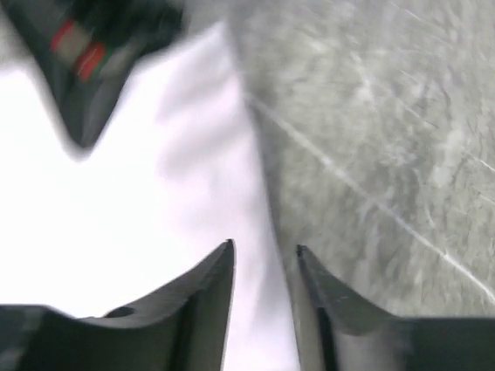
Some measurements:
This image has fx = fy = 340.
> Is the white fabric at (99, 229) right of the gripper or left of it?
Left.
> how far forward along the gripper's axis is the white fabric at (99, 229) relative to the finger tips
~0.069 metres.
